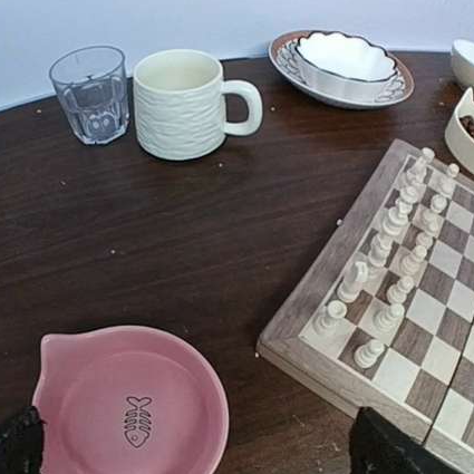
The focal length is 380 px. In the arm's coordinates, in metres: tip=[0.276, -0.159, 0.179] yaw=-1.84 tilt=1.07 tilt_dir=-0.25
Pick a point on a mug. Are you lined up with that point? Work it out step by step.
Mug: at (179, 106)
Spot straight below the gripper: (204, 459)
Error right in the picture ≈ -0.022 m
Error up in the picture ≈ 0.286 m
Picture right, in the arm's axes = (cos(yaw), sin(yaw)) = (cos(-1.84), sin(-1.84)) = (-0.266, -0.964)
Picture up, in the arm's axes = (-sin(yaw), cos(yaw)) = (0.964, -0.266)
Move = error right · picture right + error up · picture up = -0.022 · (-0.266, -0.964) + 0.286 · (0.964, -0.266) = (0.282, -0.055) m
Target = tip + move = (0.276, -0.159) + (0.282, -0.055) = (0.558, -0.214) m
Distance to move = √(0.282² + (-0.055)²) = 0.287 m
Lined up (within 0.02 m)? 0.287 ≥ 0.02, so no
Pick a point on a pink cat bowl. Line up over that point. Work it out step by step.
Pink cat bowl: at (89, 406)
Spot straight below the gripper: (204, 459)
Error right in the picture ≈ -0.081 m
Error up in the picture ≈ 0.036 m
Picture right, in the arm's axes = (cos(yaw), sin(yaw)) = (cos(-1.84), sin(-1.84)) = (-0.266, -0.964)
Picture up, in the arm's axes = (-sin(yaw), cos(yaw)) = (0.964, -0.266)
Move = error right · picture right + error up · picture up = -0.081 · (-0.266, -0.964) + 0.036 · (0.964, -0.266) = (0.056, 0.069) m
Target = tip + move = (0.276, -0.159) + (0.056, 0.069) = (0.332, -0.090) m
Distance to move = √(0.056² + 0.069²) = 0.089 m
Lined up before the move (within 0.02 m)? 0.089 ≥ 0.02, so no
